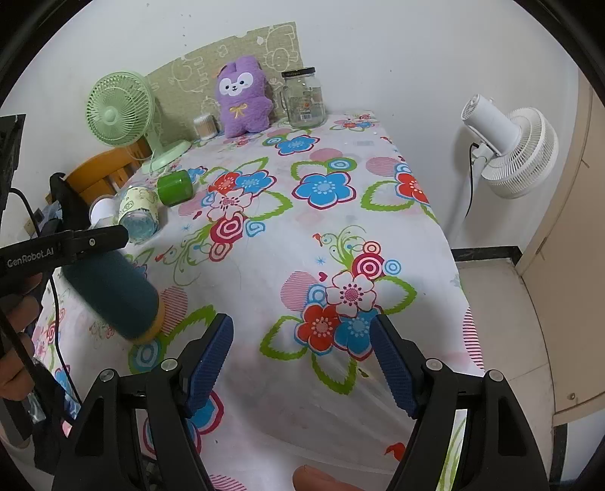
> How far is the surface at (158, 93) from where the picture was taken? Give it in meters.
Its depth is about 0.485 meters.
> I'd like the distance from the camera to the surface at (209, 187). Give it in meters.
Estimated at 0.355 meters.
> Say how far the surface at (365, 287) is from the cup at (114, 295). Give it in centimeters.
Roughly 21.0 centimeters in a straight line.
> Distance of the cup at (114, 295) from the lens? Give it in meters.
That's 0.143 meters.
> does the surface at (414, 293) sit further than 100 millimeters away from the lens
Yes.
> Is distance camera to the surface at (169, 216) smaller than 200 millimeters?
No.
